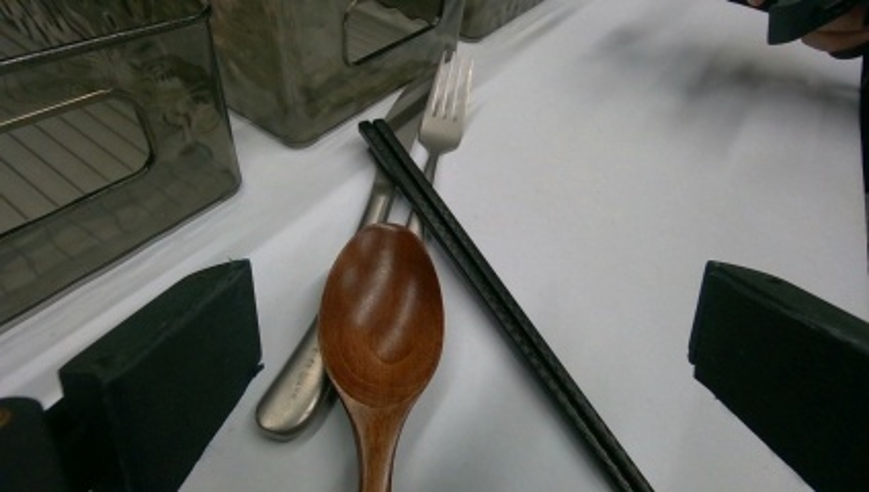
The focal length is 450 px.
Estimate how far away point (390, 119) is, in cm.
24.3
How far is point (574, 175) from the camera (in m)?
0.24
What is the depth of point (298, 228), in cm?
19.1
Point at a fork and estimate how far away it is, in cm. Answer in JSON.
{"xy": [441, 128], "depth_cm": 24.7}
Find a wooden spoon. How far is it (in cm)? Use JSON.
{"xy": [382, 306], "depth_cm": 14.9}
